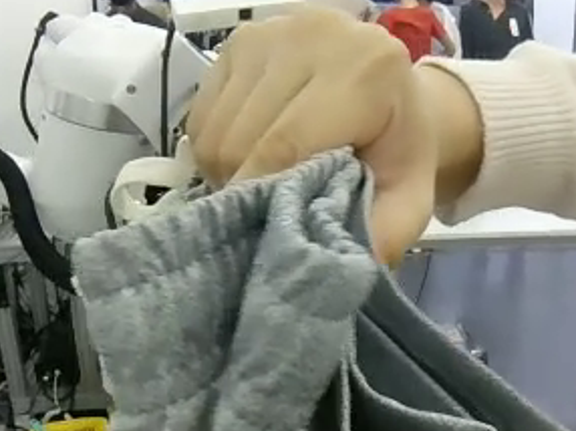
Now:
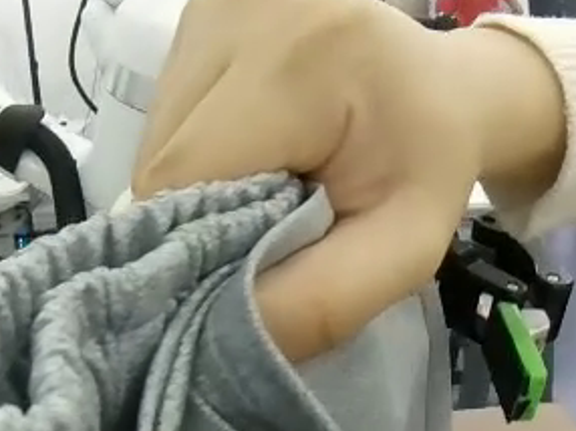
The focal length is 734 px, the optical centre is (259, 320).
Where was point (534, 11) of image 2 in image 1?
[466, 48]
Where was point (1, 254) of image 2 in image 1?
out of view
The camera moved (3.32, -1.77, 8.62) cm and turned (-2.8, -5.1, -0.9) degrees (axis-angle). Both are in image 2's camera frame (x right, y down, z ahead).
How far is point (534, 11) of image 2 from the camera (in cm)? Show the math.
Same point in image 1: (466, 48)
Lens distortion: too large to triangulate
Depth by eye: about 399.4 cm
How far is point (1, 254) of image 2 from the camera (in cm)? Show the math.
Same point in image 1: out of view, so can't triangulate
Depth by eye: about 279.6 cm
